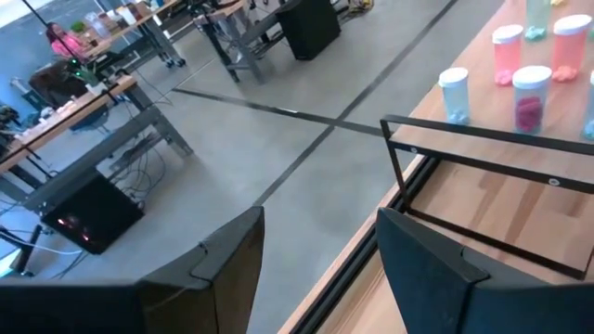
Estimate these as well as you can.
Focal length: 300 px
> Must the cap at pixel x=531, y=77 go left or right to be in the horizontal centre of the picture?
left
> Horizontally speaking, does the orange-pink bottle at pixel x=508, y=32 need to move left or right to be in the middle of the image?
left
